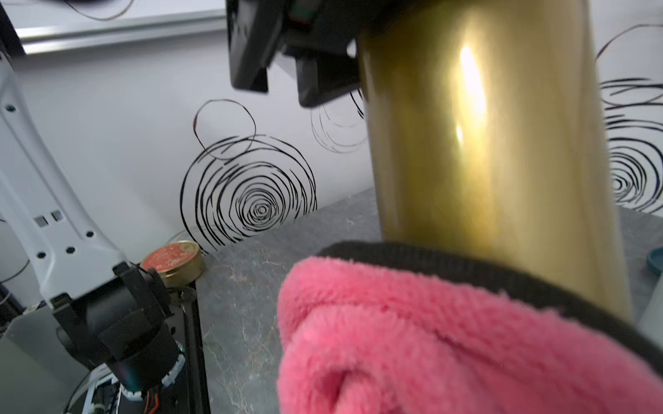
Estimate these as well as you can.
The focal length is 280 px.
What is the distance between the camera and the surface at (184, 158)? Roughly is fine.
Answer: 57cm
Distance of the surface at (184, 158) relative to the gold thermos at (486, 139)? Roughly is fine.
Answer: 61cm
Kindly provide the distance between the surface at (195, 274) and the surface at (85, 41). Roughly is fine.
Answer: 38cm
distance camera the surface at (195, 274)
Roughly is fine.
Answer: 51cm
